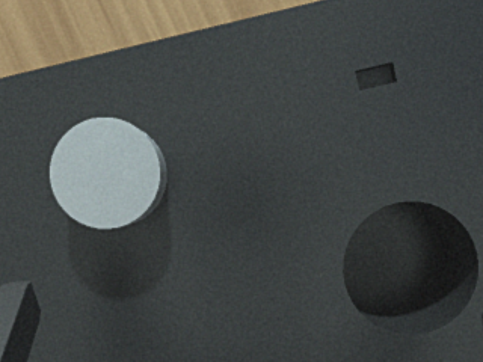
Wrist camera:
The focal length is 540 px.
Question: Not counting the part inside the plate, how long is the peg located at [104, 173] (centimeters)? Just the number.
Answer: 1

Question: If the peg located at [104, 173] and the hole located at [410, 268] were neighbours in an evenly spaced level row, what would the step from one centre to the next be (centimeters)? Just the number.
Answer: 8

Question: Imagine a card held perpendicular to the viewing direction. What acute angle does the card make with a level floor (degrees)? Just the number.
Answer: 2

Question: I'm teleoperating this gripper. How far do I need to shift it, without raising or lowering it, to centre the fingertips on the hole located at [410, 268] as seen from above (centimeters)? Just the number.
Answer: 4

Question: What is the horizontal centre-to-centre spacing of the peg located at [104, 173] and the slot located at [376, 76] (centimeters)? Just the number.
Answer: 7

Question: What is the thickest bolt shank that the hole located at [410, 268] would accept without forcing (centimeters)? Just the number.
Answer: 4

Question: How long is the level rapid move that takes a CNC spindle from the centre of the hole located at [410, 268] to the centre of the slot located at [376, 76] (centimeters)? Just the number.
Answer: 5

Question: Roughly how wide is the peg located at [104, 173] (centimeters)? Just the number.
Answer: 3

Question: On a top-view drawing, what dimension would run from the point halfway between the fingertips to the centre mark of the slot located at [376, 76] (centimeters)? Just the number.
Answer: 6

